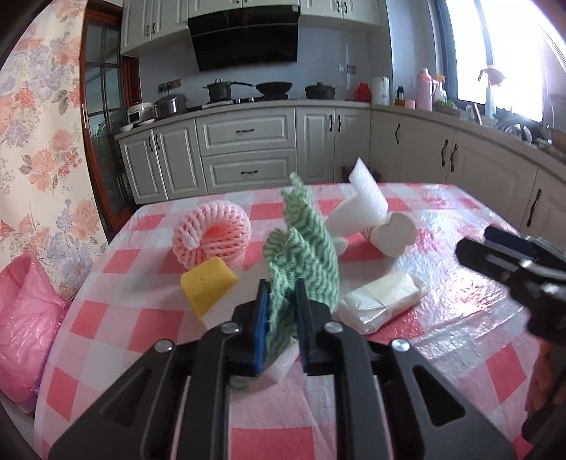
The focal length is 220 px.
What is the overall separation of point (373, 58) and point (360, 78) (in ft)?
0.894

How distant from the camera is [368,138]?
149.1 cm

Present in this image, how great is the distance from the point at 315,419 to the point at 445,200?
473mm

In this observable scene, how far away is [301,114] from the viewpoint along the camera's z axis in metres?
1.395

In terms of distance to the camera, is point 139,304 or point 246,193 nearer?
point 139,304

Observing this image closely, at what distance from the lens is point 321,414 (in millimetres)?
112

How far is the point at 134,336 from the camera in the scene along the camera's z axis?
165 mm

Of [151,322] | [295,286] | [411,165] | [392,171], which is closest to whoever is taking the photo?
[295,286]

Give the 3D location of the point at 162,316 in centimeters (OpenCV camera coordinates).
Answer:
(-12.3, 8.6, 18.9)

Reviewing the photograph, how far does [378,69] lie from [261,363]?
2216 millimetres

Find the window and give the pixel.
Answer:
(509, 52)

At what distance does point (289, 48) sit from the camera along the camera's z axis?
137.2 cm

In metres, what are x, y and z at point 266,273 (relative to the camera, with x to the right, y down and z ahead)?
(-0.009, 0.023, 0.126)

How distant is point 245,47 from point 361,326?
206.1 cm

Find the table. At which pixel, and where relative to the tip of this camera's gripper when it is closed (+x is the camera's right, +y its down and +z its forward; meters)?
(460, 319), offset (0.183, 0.054, 0.025)

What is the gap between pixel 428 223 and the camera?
0.304 meters

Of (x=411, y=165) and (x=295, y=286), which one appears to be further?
(x=411, y=165)

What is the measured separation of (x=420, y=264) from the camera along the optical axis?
0.231 meters

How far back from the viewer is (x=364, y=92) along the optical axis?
1.579 meters
